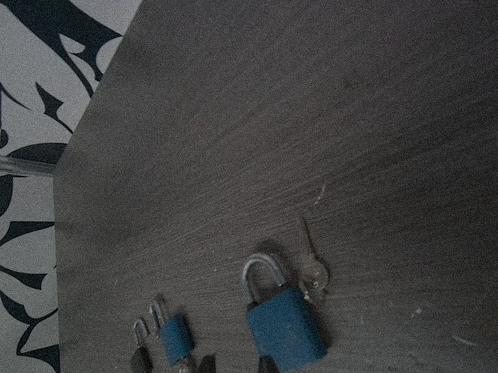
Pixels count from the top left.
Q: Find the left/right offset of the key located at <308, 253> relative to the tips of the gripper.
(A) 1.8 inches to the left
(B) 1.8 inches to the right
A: B
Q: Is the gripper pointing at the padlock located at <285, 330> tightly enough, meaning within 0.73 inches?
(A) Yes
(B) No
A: B
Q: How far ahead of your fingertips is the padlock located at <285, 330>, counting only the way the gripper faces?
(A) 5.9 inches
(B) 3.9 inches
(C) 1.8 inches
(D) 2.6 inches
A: C
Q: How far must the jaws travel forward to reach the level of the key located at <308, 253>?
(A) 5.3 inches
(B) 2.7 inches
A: B
